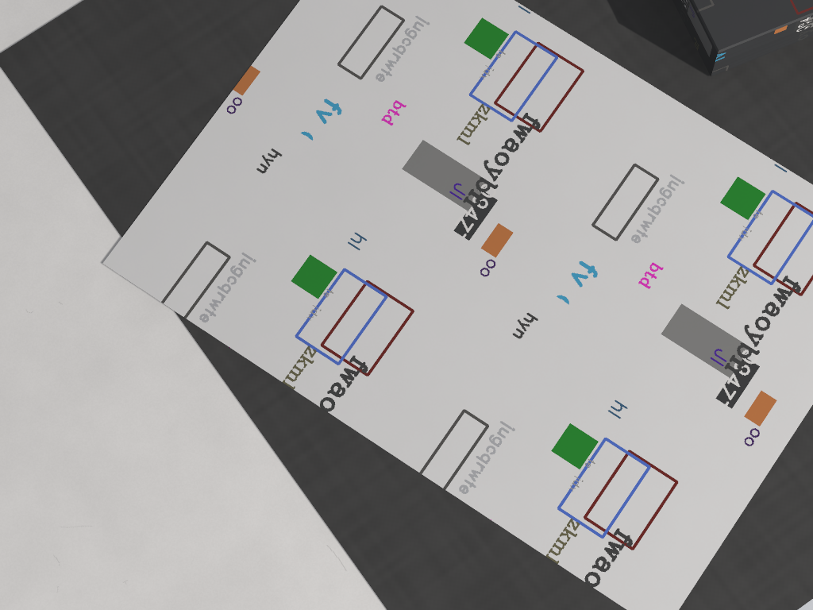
Q: Estimate the distance from the camera to the surface at (x=369, y=249). Tell me briefly.
A: The surface at (x=369, y=249) sits about 114 cm away.
Q: The surface at (x=652, y=179) is how far from the camera? Tell me briefly.
A: Around 115 cm.
Q: Let me know the depth of the surface at (x=725, y=316). Tell me briefly.
A: The camera is 113 cm from the surface at (x=725, y=316).
